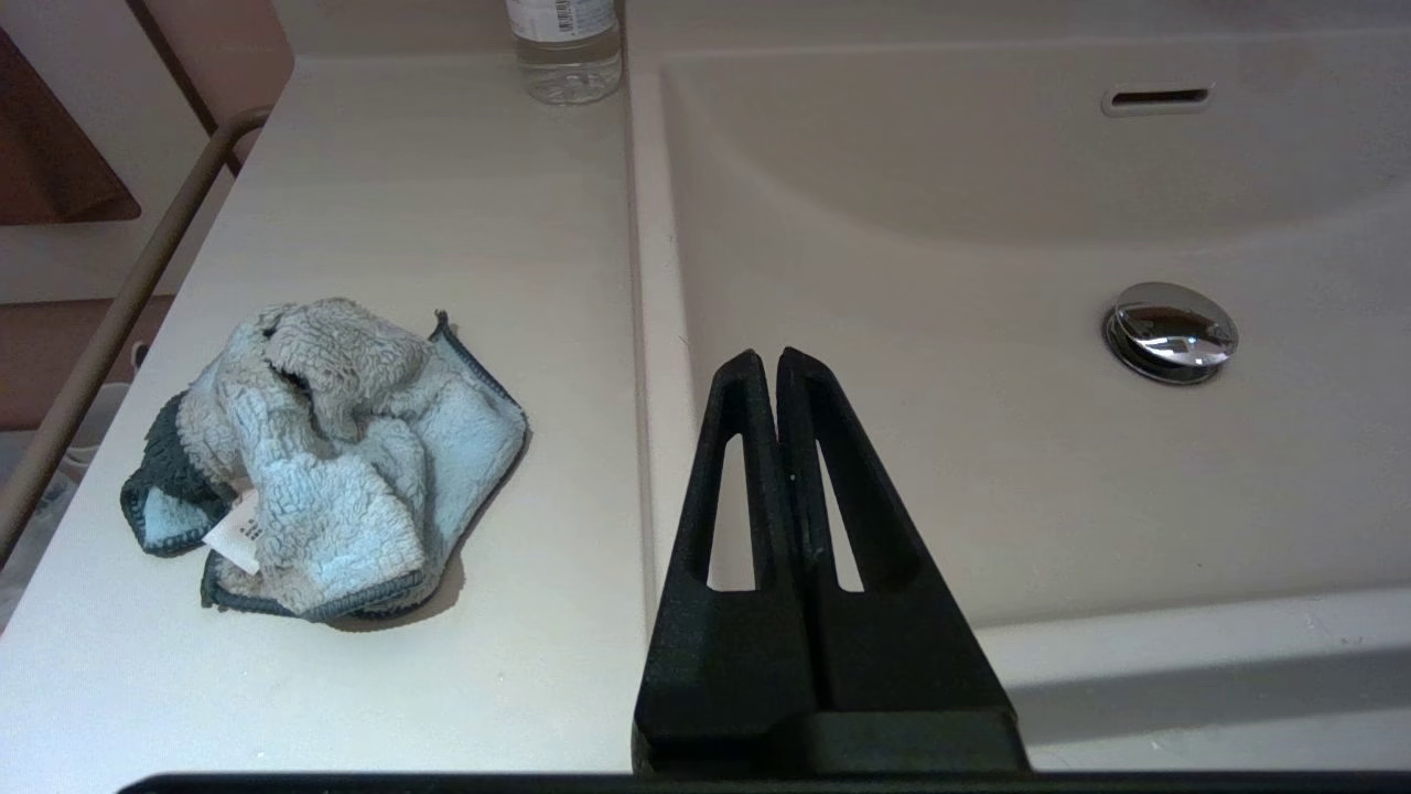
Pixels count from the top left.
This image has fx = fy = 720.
The camera depth at the counter at pixel <441, 220> is 15.4 inches.
For the towel at pixel <325, 458>, the width is 5.8 inches.
The range from the camera to the chrome drain plug at pixel <1171, 331> is 15.3 inches.
Relative to the camera, the towel at pixel <325, 458> sits at a depth of 9.5 inches.
The towel at pixel <325, 458> lies at a distance from the counter at pixel <441, 220> of about 7.5 inches.
